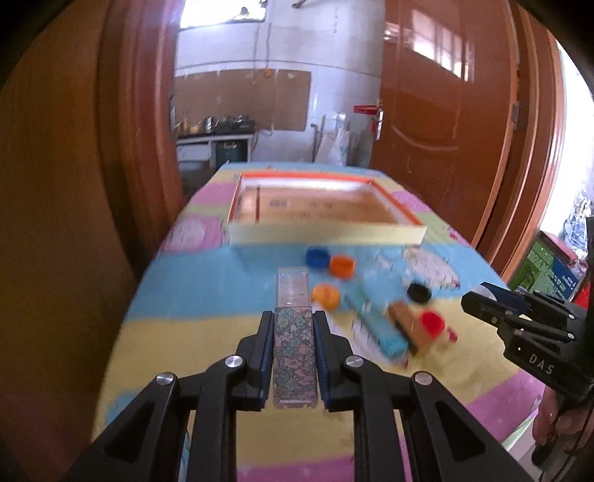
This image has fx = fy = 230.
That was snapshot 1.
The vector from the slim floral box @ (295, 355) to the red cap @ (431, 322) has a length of 170 millimeters.
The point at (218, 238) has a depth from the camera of 299 millimeters.
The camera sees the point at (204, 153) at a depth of 1570 millimeters.
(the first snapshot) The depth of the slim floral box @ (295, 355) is 96 millimeters.
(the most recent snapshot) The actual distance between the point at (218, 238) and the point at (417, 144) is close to 903 millimeters.
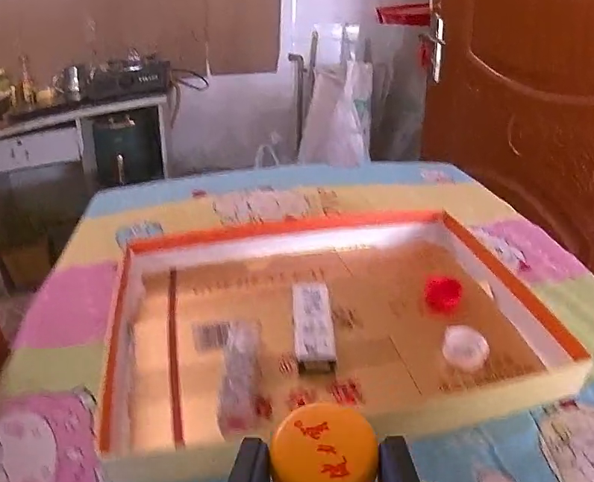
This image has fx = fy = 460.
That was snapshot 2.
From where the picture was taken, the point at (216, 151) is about 2174 millimeters away.
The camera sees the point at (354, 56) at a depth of 2168 millimeters.
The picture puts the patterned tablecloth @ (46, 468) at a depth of 205 millimeters.
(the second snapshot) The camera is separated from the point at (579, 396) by 253 millimeters.
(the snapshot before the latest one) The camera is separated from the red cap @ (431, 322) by 194 millimeters.
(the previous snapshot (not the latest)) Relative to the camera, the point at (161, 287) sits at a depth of 215 millimeters.
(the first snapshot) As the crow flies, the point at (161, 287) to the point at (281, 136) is 2158 millimeters.
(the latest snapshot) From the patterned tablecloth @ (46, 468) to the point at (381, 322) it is 242 millimeters.
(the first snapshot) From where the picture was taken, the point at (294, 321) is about 108 millimeters away.
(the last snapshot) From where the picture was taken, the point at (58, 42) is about 1801 millimeters away.
